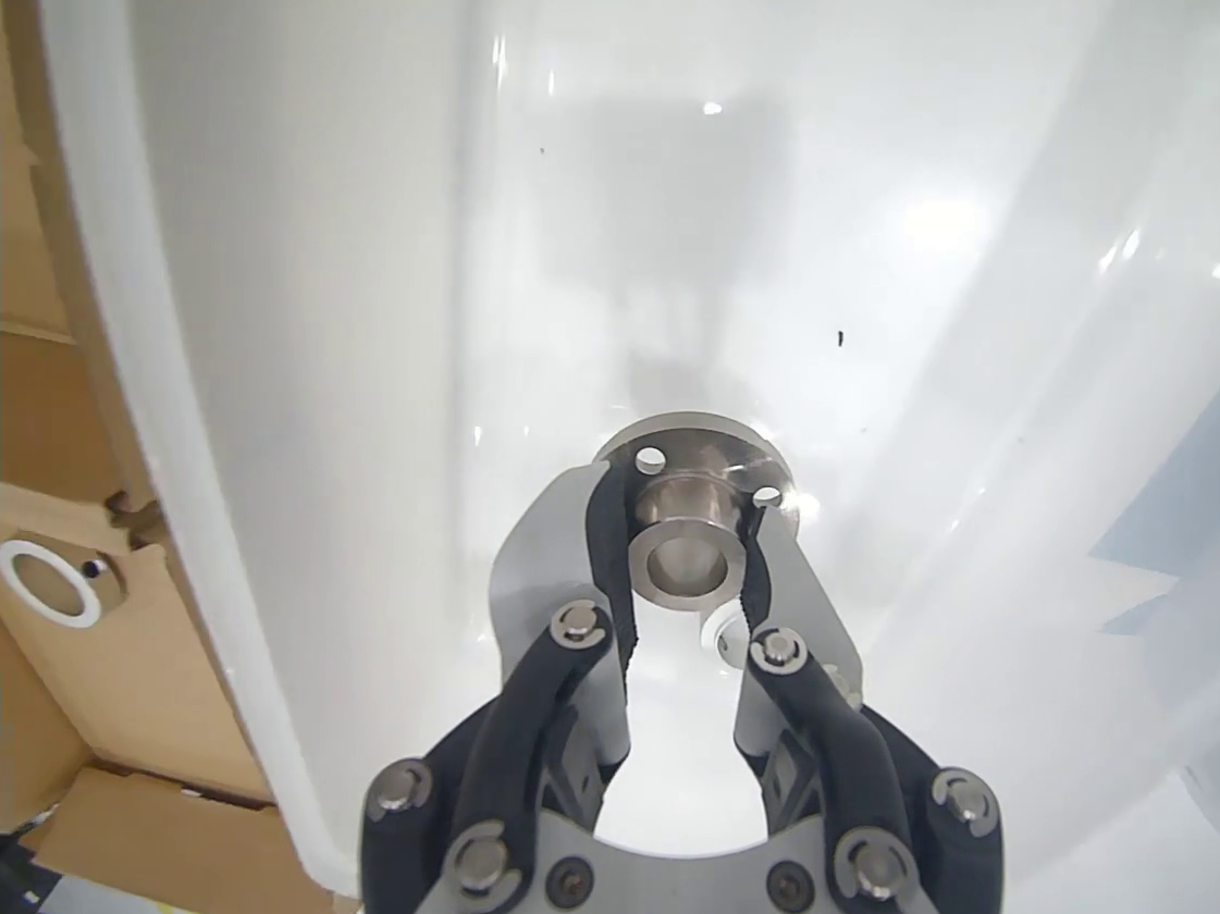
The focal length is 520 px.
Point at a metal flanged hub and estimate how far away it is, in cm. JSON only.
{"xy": [699, 476], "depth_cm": 12.4}
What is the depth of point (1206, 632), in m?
0.226
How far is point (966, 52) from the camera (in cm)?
11.3
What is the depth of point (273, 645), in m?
0.102
